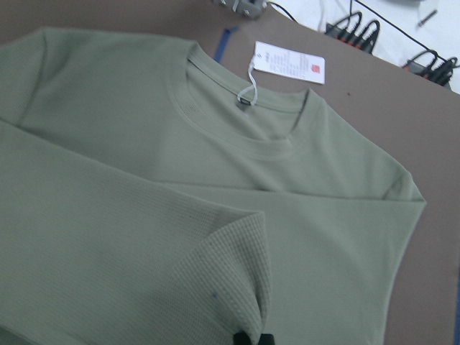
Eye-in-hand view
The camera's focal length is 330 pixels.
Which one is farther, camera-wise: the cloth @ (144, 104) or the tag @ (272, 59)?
the tag

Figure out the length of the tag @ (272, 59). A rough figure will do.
approx. 0.10 meters

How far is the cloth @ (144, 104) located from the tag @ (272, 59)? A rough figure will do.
approx. 0.18 meters

